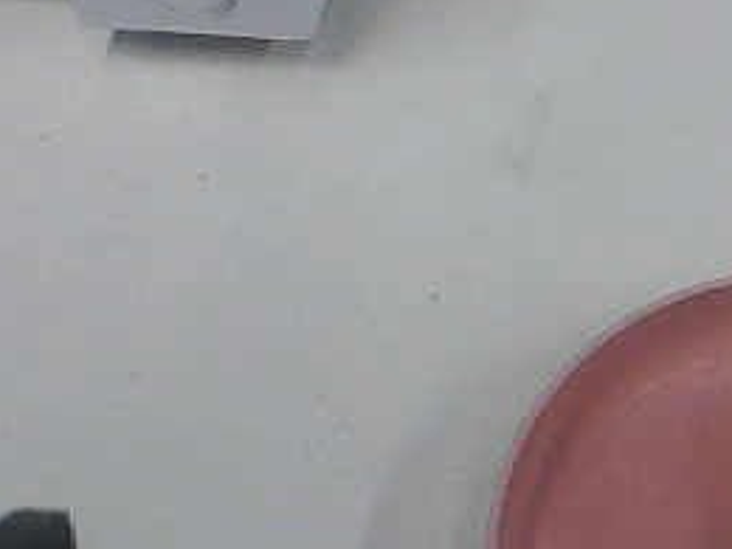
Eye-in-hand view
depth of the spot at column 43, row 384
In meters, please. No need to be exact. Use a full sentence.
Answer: Along the camera's viewing axis, the spot at column 43, row 384 is 0.45 m out.
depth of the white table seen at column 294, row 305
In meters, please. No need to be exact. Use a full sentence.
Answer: Along the camera's viewing axis, the white table seen at column 294, row 305 is 0.46 m out.
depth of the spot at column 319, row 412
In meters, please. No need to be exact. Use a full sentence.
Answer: Along the camera's viewing axis, the spot at column 319, row 412 is 0.43 m out.
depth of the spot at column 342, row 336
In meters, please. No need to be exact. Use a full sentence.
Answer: Along the camera's viewing axis, the spot at column 342, row 336 is 0.45 m out.
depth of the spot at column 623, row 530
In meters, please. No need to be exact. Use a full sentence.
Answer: Along the camera's viewing axis, the spot at column 623, row 530 is 0.39 m out.
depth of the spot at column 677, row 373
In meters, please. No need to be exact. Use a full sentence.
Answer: Along the camera's viewing axis, the spot at column 677, row 373 is 0.41 m out.
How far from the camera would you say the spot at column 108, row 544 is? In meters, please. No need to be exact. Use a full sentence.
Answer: The spot at column 108, row 544 appears at a camera distance of 0.41 m.
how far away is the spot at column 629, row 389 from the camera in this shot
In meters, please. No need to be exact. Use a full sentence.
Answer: In this image, the depth of the spot at column 629, row 389 is roughly 0.41 m.
